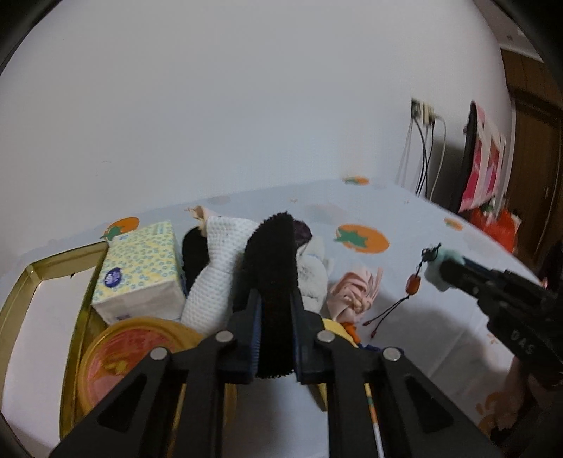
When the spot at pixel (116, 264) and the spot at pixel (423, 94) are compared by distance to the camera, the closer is the spot at pixel (116, 264).
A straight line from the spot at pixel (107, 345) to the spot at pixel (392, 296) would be 25.8cm long.
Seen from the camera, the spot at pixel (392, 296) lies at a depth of 20.6cm.
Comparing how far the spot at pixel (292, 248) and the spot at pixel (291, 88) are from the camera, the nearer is the spot at pixel (292, 248).
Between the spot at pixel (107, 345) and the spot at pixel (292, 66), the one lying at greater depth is the spot at pixel (292, 66).
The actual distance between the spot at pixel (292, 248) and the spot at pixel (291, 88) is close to 44.7cm.
